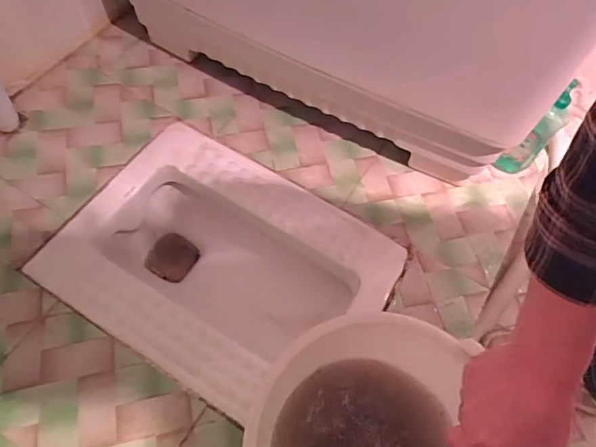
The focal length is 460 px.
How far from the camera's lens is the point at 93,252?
793mm

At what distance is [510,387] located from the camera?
36.9cm

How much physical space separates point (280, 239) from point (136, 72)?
50.1cm

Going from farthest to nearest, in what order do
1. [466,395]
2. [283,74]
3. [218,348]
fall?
1. [283,74]
2. [218,348]
3. [466,395]

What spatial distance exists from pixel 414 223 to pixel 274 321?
316 millimetres

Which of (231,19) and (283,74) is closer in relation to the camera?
(231,19)

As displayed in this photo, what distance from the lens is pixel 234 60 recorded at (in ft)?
2.906

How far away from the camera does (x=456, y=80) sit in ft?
2.025

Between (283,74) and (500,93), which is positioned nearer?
(500,93)

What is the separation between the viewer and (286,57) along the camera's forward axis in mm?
780

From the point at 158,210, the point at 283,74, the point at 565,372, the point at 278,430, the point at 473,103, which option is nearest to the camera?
the point at 565,372

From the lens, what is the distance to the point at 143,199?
89.3 cm

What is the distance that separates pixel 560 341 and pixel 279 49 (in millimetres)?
608

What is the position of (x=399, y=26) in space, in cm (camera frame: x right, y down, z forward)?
(12.0, -23.3, 54.4)

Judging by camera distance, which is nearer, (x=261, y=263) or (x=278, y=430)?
(x=278, y=430)

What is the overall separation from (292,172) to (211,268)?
24.3cm

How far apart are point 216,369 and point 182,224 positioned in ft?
1.238

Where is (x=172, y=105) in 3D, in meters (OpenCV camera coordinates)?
(-0.262, -0.246, 0.959)

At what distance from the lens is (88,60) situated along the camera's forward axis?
1.001m

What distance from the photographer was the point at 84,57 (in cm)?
100.7

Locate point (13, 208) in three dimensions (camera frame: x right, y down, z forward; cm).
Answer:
(-50.8, -2.7, 82.3)

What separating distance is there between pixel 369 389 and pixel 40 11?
950 millimetres

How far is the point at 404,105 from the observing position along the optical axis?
29.10 inches
